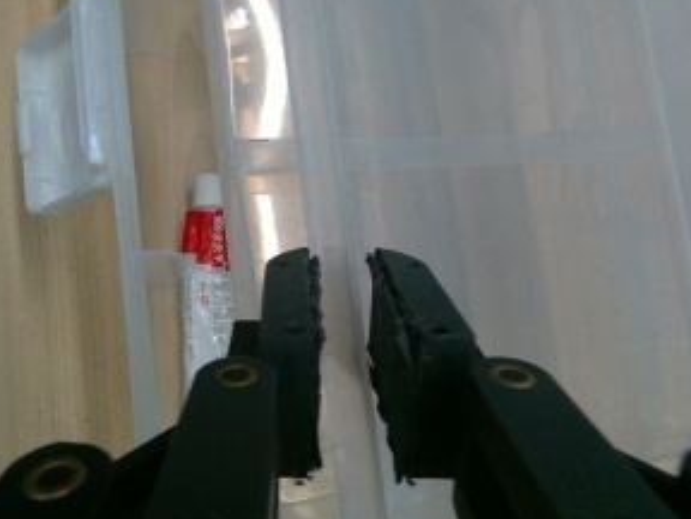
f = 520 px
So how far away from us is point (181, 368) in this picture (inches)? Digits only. 9.3
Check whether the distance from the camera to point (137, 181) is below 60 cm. Yes.
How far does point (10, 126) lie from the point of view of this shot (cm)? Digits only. 23.0
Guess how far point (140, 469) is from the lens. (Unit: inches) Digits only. 2.3
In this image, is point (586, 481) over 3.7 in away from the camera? No.
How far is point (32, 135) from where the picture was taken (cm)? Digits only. 18.8
